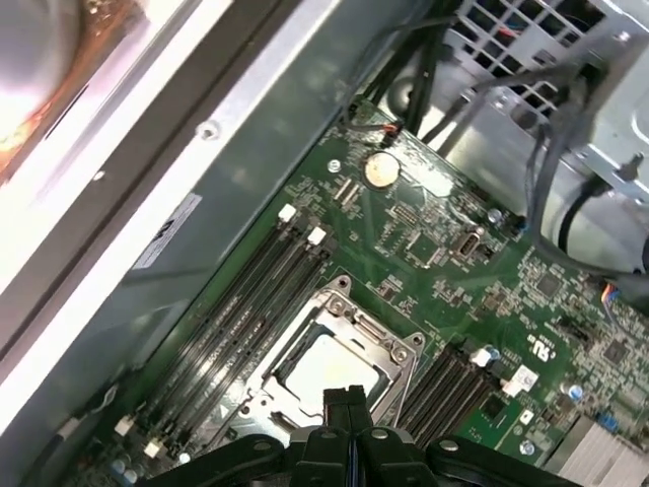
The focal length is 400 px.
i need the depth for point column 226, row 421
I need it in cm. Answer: 23
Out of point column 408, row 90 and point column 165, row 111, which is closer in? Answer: point column 165, row 111
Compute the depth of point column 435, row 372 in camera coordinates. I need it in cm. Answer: 23
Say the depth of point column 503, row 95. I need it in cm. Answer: 25
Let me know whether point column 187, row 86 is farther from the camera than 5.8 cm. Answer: Yep
